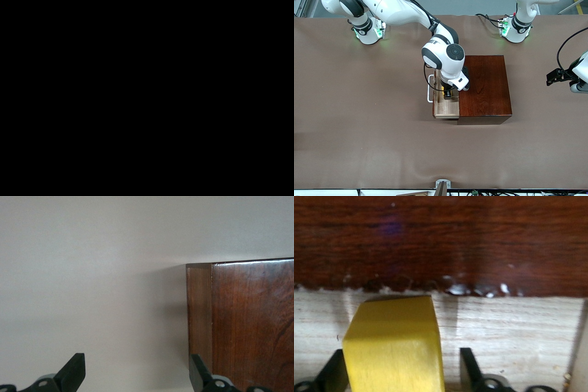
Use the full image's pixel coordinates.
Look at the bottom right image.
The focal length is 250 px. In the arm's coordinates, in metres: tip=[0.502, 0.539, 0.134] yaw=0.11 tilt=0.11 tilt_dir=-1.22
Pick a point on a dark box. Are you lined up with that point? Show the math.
Dark box: at (419, 202)
Going straight down, the gripper lands at: (404, 356)
Gap right in the picture ≈ 0.010 m
Gap up in the picture ≈ 0.097 m
Picture right, in the arm's axes = (cos(yaw), sin(yaw)) = (cos(0.11), sin(0.11)) = (0.994, 0.110)
Picture up, in the arm's axes = (-sin(yaw), cos(yaw)) = (-0.110, 0.994)
Move = gap right · picture right + gap up · picture up = 0.010 · (0.994, 0.110) + 0.097 · (-0.110, 0.994) = (-0.001, 0.098) m
New position = tip + move = (0.502, 0.539) + (-0.001, 0.098) = (0.501, 0.637) m
Length of the move = √((-0.001)² + 0.098²) = 0.098 m
Lined up (within 0.02 m)? 0.098 ≥ 0.02, so no
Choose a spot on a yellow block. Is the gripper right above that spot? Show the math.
Yellow block: at (395, 354)
Going straight down, the gripper lands at: (404, 356)
Gap right in the picture ≈ -0.002 m
Gap up in the picture ≈ 0.028 m
Picture right, in the arm's axes = (cos(yaw), sin(yaw)) = (cos(0.11), sin(0.11)) = (0.994, 0.110)
Picture up, in the arm's axes = (-sin(yaw), cos(yaw)) = (-0.110, 0.994)
Move = gap right · picture right + gap up · picture up = -0.002 · (0.994, 0.110) + 0.028 · (-0.110, 0.994) = (-0.005, 0.028) m
New position = tip + move = (0.502, 0.539) + (-0.005, 0.028) = (0.497, 0.567) m
Length of the move = √((-0.005)² + 0.028²) = 0.028 m
Lined up (within 0.02 m)? 0.028 ≥ 0.02, so no
